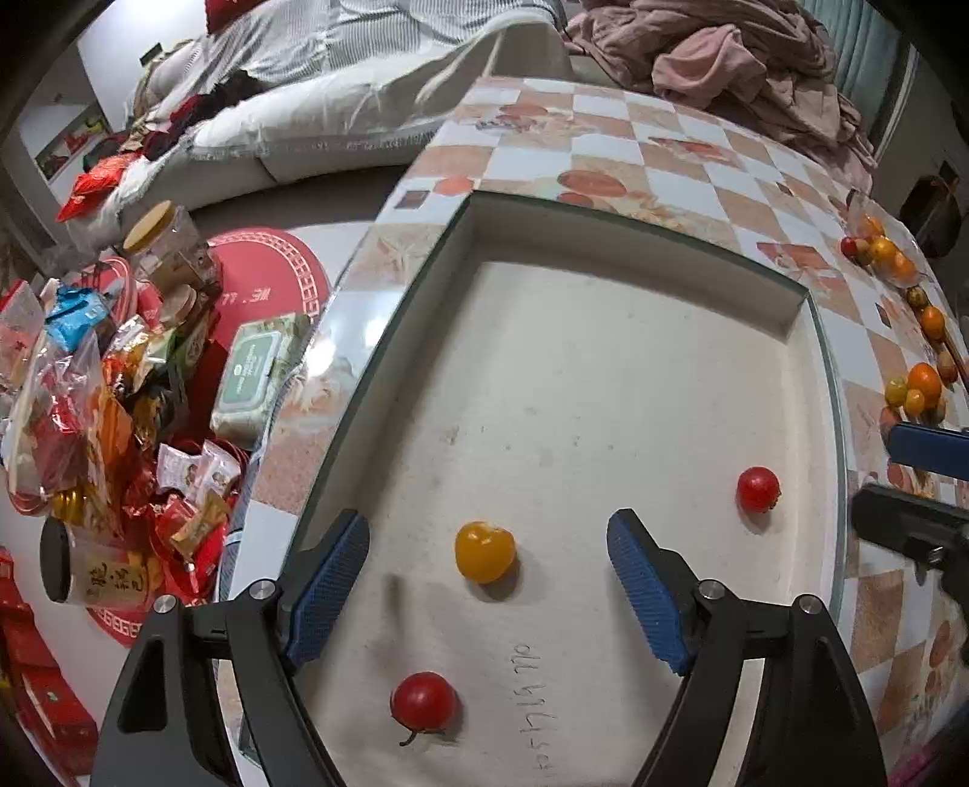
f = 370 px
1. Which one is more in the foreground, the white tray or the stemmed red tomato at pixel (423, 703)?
stemmed red tomato
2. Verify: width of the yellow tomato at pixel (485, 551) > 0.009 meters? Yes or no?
yes
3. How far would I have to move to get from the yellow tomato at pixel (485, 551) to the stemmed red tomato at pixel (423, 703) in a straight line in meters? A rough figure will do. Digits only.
0.06
